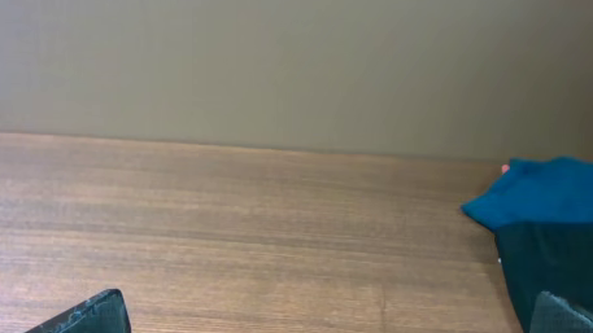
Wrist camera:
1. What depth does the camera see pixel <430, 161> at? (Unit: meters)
0.61 meters
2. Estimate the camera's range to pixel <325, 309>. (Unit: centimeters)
35 centimeters
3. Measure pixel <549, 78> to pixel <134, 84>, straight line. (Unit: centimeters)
57 centimeters
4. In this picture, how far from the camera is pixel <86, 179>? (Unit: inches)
21 inches
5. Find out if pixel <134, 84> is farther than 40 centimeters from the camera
yes
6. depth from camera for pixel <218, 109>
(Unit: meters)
0.61 meters
